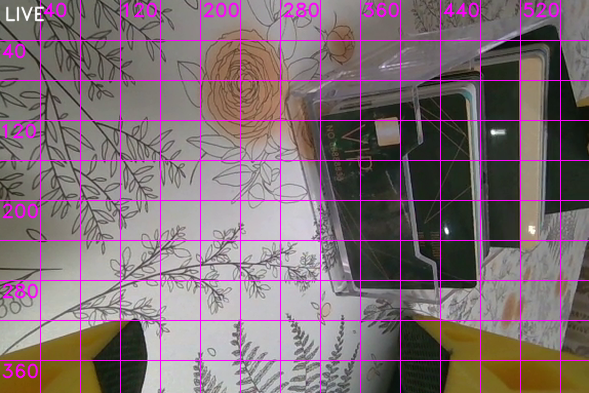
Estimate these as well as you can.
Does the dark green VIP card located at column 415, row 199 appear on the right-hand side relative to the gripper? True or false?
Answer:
true
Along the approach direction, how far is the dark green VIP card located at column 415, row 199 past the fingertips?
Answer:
6.6cm ahead.
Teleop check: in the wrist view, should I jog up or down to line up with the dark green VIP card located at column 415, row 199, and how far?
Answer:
Moving 0.2cm up aligns it.
